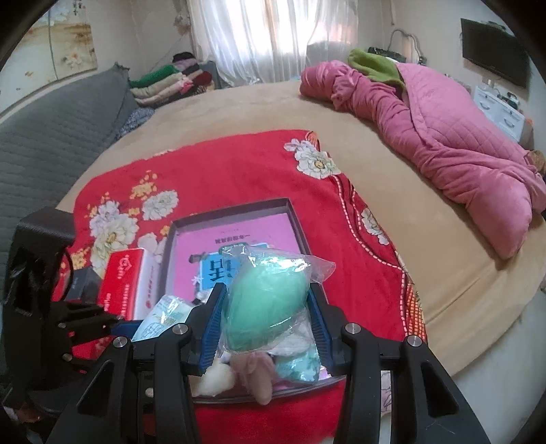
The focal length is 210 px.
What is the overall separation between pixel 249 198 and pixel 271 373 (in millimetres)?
332

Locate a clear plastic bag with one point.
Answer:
(264, 307)

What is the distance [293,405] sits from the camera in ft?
0.604

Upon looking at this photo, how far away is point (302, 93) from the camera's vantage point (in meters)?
0.961

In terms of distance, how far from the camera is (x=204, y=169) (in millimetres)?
529

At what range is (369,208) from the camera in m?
0.350

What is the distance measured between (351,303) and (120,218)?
55.2 centimetres

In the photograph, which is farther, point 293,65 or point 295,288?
point 293,65

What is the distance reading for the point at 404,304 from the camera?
0.239m

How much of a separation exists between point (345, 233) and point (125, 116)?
1743 mm

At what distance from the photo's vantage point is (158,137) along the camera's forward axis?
818 mm

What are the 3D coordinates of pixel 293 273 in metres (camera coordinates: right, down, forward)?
(0.013, 0.021, 0.109)

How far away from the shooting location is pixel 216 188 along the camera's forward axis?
46.9cm

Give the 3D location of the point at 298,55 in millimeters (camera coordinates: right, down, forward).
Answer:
(374, -2241, 1938)

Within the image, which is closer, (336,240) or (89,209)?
(336,240)

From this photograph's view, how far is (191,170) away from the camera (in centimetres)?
53.4

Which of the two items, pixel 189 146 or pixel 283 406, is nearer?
pixel 283 406

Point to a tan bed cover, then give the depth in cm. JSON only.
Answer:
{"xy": [266, 102], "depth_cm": 94.8}

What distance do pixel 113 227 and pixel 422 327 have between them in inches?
25.90
